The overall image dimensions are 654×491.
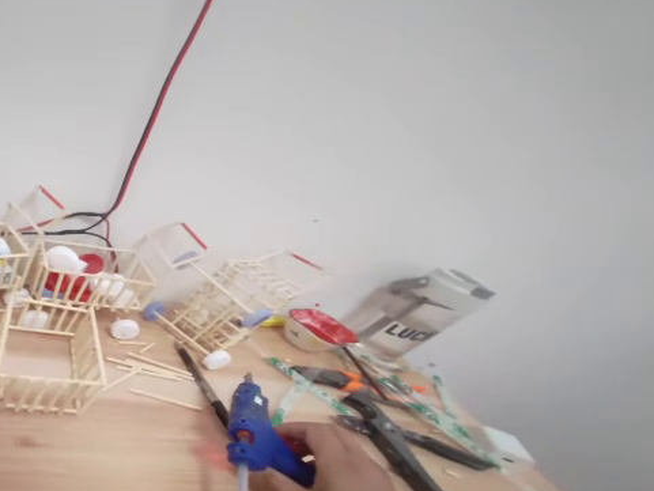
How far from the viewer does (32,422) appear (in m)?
0.261

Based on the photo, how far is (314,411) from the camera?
0.502 meters

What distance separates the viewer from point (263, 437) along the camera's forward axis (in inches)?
13.27

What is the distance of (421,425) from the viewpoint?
603 millimetres

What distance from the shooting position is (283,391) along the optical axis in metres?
0.510

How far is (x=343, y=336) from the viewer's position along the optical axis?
2.292 ft

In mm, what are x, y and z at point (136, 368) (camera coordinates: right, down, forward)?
(-163, 157, 401)

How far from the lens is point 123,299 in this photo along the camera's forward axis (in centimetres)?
43.4

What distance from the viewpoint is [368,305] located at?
2.504 feet

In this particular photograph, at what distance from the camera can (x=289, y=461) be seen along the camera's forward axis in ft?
1.104
